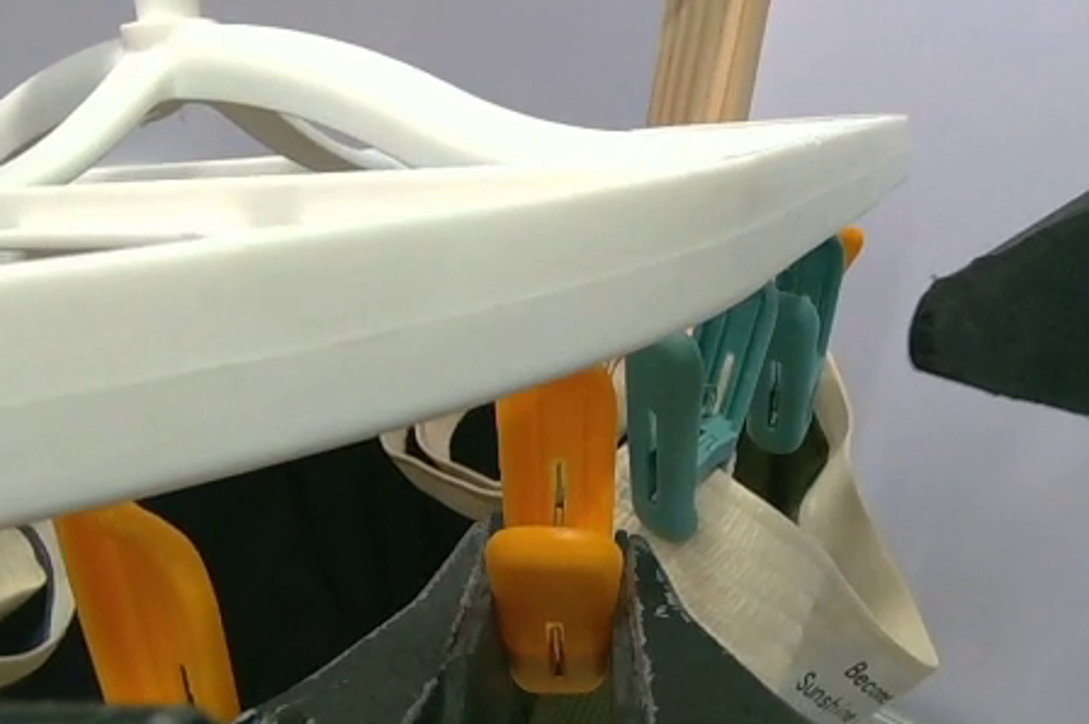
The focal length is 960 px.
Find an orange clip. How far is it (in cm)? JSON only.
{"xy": [553, 555], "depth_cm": 11.8}
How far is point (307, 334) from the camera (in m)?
0.078
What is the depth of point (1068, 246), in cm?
15.0
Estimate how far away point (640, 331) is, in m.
0.099
